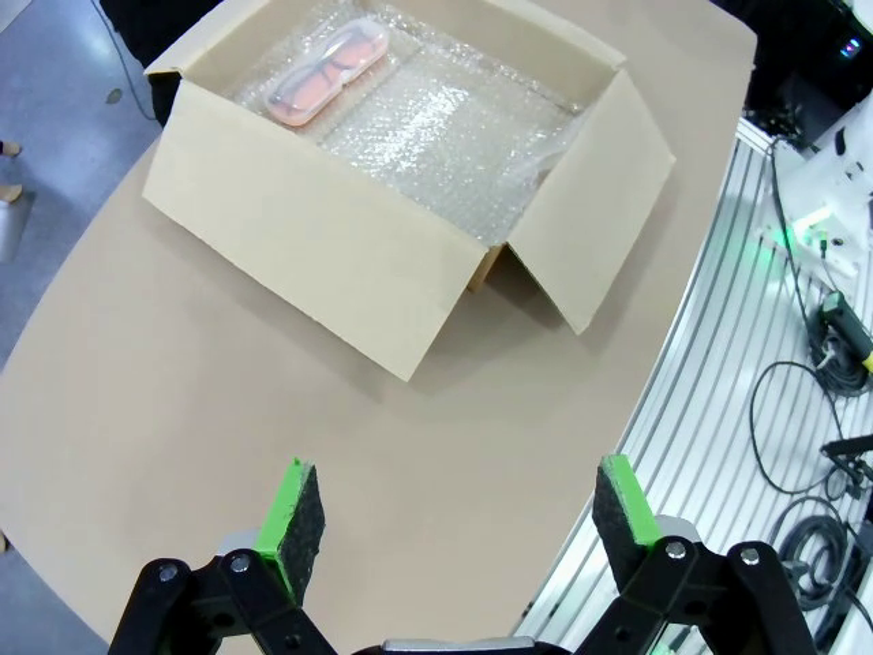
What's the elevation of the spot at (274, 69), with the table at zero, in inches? 0.7 inches
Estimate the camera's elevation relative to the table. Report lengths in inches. 17.1 inches
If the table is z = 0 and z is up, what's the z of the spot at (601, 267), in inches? 2.0 inches
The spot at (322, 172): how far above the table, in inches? 3.6 inches
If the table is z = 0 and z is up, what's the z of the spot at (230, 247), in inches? 1.3 inches
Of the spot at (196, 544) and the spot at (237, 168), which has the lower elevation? the spot at (196, 544)
